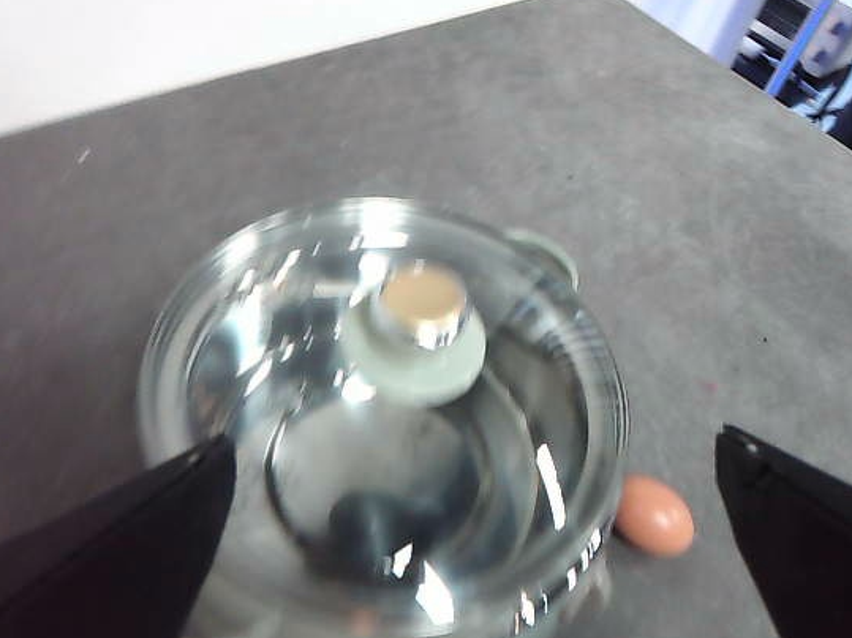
(1) What's the remaining forward stroke to the egg at column 652, row 520?
Solution: approximately 0.267 m
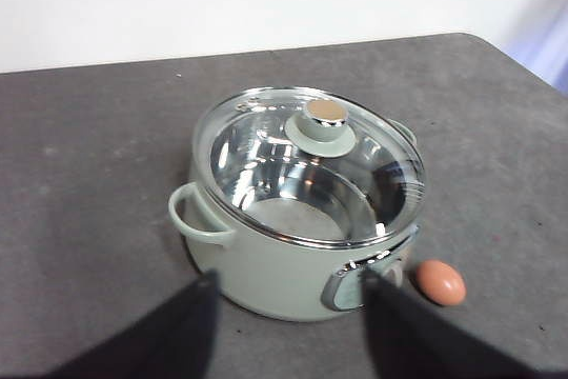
(2) What's the remaining forward stroke to the egg at column 440, row 281?
Solution: approximately 0.338 m
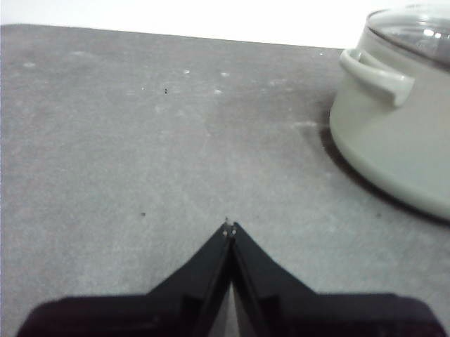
(3) What's the remaining forward stroke to the pot at column 389, row 116?
Solution: approximately 0.159 m
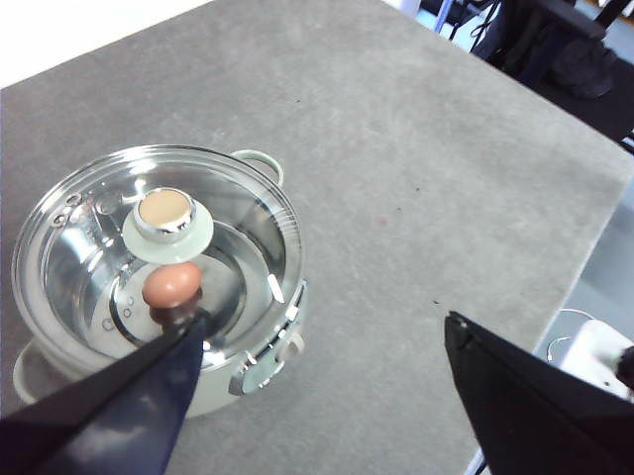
(4) What's the remaining forward stroke to the egg at column 172, row 284?
Solution: approximately 0.268 m
